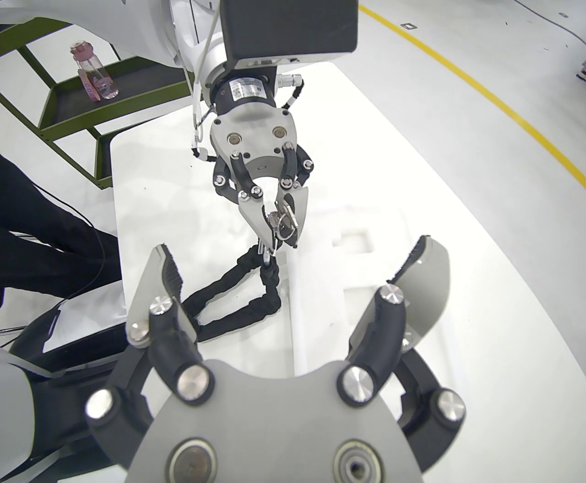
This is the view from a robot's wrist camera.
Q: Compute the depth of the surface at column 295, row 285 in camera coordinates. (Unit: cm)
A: 30.1 centimeters
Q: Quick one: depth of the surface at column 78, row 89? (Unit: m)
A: 0.843 meters
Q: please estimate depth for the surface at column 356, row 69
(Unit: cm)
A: 151.0 centimeters
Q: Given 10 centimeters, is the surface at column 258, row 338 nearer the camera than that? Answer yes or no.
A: no
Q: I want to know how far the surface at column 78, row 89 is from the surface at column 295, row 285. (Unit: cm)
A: 122.6 centimeters
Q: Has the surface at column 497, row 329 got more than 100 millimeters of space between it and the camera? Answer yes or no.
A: yes
